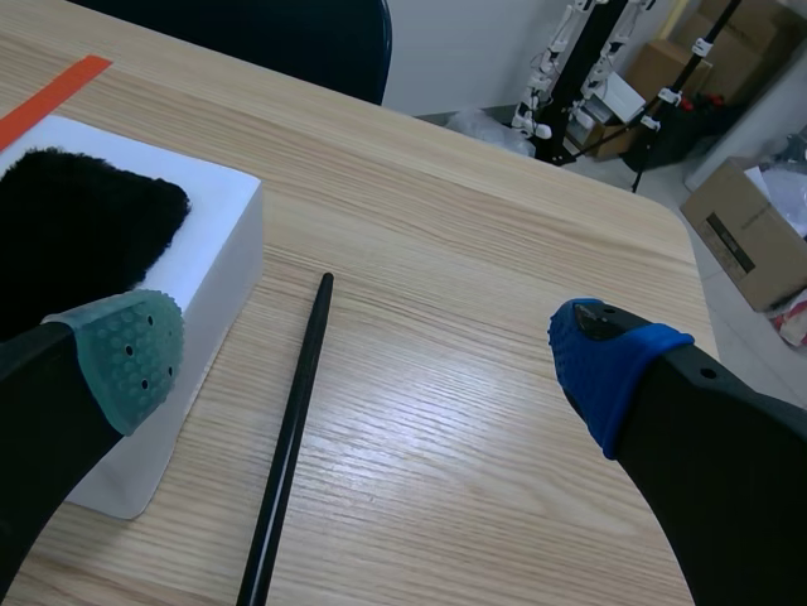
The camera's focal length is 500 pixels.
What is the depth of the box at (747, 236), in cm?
160.7
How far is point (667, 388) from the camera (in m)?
0.081
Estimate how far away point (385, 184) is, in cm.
39.7
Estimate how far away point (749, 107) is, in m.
1.859
